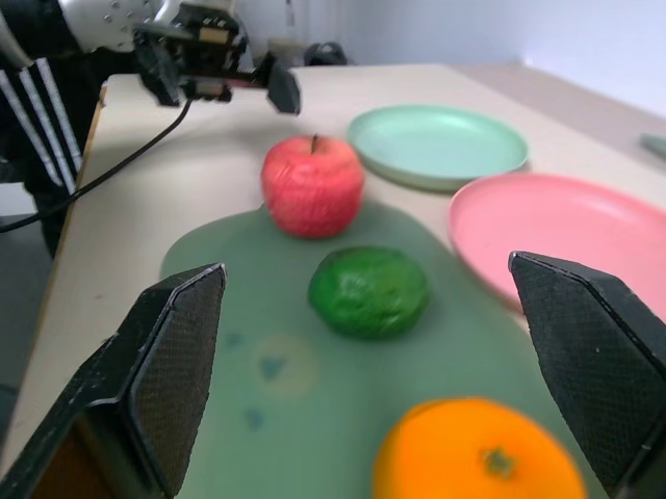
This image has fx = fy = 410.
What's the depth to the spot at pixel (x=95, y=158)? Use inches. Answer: 16.3 in
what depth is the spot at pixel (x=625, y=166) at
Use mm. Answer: 462 mm
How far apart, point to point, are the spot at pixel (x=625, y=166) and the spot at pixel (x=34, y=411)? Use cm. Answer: 57.9 cm
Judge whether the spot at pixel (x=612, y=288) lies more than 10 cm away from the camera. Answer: no
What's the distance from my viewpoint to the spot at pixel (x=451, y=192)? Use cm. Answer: 38.6 cm
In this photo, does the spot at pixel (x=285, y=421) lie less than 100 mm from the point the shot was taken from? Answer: no
